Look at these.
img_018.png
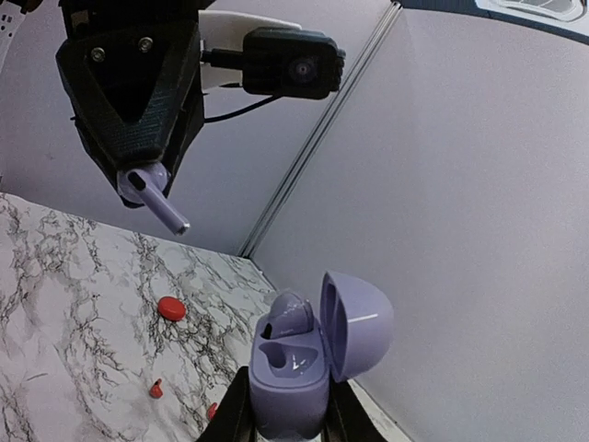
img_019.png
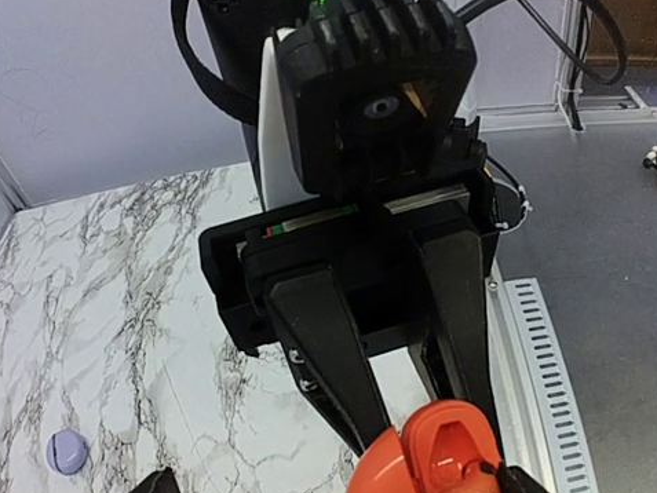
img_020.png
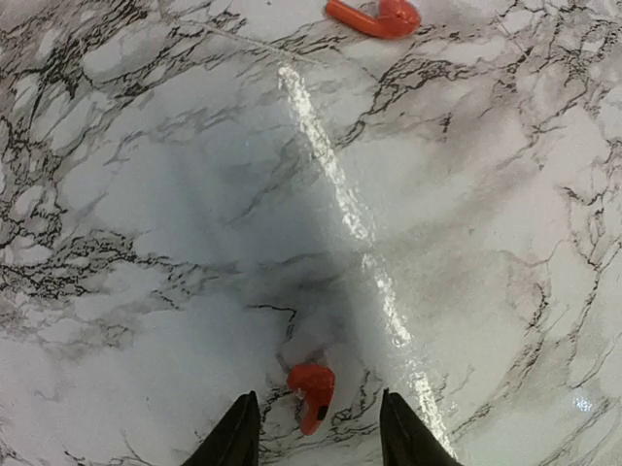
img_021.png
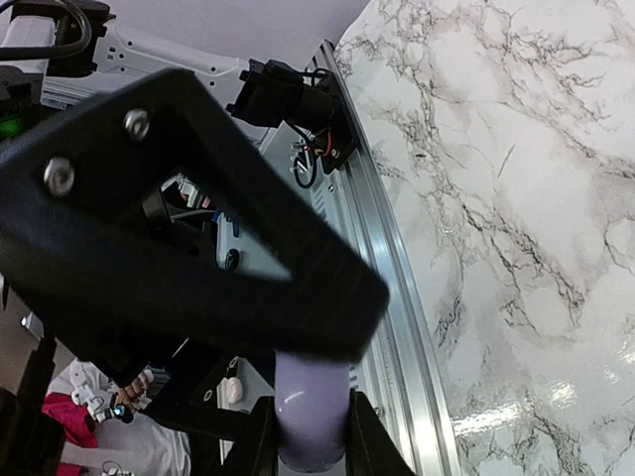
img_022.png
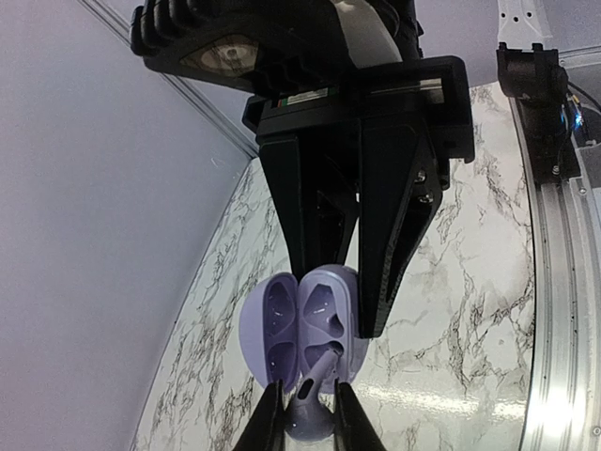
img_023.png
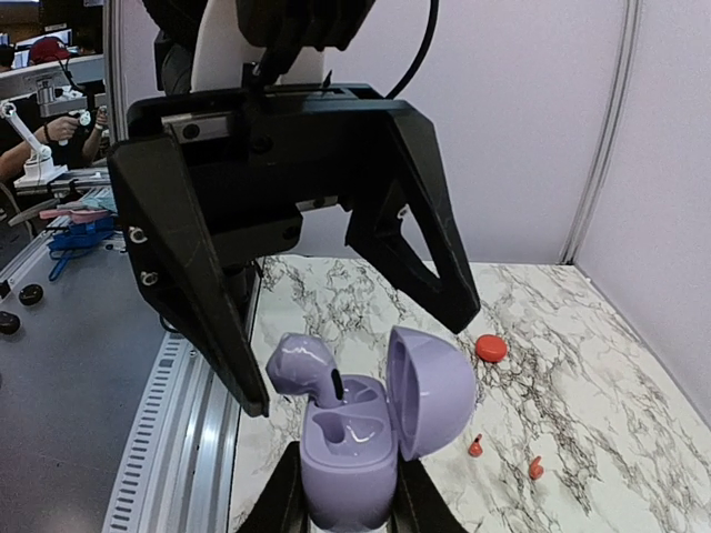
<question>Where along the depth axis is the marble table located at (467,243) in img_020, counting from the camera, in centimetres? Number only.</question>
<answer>10.7</answer>
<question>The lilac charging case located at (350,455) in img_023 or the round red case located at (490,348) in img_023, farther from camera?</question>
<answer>round red case</answer>
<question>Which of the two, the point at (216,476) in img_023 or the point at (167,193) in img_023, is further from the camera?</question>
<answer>point at (216,476) in img_023</answer>
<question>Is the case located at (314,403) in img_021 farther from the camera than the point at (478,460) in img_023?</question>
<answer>no</answer>
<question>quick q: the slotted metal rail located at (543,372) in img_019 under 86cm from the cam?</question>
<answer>yes</answer>
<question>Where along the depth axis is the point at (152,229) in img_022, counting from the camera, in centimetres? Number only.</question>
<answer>70.8</answer>
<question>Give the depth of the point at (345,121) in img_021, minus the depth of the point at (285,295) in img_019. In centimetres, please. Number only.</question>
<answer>30.6</answer>
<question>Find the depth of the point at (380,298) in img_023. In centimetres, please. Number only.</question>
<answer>64.0</answer>
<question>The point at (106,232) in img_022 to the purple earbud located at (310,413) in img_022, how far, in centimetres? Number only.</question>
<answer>70.4</answer>
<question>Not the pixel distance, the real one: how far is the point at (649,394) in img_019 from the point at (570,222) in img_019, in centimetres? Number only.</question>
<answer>23.5</answer>
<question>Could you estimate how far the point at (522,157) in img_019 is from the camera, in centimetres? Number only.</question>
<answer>61.0</answer>
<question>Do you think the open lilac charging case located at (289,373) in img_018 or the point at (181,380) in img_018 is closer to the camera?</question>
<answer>open lilac charging case located at (289,373) in img_018</answer>
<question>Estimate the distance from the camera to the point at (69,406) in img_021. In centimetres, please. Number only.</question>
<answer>69.8</answer>
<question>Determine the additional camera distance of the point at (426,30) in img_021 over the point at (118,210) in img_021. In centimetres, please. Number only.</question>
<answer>26.9</answer>
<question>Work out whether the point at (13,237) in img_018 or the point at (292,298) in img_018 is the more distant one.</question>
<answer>point at (13,237) in img_018</answer>
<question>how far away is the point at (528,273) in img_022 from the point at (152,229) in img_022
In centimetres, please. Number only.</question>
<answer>74.8</answer>
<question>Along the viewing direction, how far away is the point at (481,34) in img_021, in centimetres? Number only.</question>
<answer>26.0</answer>
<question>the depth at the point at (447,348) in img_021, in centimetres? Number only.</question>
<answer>23.6</answer>
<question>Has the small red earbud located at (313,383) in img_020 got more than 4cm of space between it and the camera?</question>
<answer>yes</answer>
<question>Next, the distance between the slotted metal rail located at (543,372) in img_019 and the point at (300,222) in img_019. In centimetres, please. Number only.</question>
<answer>36.4</answer>
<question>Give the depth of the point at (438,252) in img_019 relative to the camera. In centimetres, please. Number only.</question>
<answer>13.2</answer>
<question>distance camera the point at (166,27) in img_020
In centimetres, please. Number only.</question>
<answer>9.6</answer>
